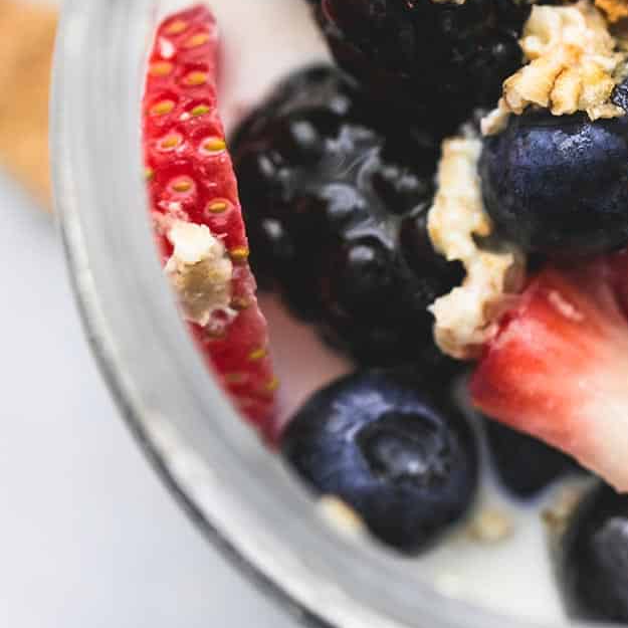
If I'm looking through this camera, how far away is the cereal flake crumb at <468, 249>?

Roughly 7.1 inches from the viewpoint.

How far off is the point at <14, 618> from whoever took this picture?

Approximately 8.8 inches.

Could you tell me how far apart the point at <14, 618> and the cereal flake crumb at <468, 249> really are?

2.6 inches

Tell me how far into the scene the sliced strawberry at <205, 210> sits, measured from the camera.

Maybe 7.2 inches.

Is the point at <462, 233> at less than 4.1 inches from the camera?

No

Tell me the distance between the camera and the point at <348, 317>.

Somewhere near 7.3 inches.

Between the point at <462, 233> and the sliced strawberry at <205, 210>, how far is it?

They're about 0.7 inches apart.

